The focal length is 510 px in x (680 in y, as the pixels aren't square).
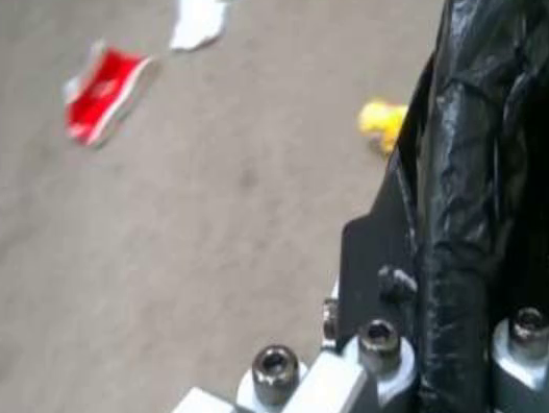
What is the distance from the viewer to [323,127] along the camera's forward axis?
73.4 centimetres

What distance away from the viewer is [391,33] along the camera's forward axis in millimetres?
824

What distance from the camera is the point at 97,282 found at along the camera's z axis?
26.06 inches

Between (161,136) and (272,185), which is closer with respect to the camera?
(272,185)

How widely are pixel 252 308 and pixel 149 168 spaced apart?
0.867 feet

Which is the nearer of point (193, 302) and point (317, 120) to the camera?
point (193, 302)

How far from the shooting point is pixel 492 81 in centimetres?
11.0

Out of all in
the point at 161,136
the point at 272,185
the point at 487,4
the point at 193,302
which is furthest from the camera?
the point at 161,136

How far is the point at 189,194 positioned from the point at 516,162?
2.066 feet

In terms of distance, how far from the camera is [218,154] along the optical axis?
29.43 inches

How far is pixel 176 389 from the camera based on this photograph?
55.4 cm

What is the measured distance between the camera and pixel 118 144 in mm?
810

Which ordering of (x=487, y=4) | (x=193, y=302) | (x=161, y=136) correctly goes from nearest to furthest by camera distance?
(x=487, y=4), (x=193, y=302), (x=161, y=136)

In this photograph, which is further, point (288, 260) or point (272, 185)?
point (272, 185)

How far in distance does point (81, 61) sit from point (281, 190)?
0.49 m

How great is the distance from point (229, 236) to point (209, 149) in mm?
138

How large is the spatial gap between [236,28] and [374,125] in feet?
1.15

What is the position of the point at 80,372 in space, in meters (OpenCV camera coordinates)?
(-0.210, 0.138, 0.595)

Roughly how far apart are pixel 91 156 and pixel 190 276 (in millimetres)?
269

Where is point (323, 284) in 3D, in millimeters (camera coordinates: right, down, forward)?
(58, 67, 585)

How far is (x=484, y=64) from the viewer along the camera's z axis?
111 millimetres

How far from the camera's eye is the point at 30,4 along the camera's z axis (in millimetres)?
1140

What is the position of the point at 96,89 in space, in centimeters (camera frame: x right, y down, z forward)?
(-27.7, -13.9, 85.8)
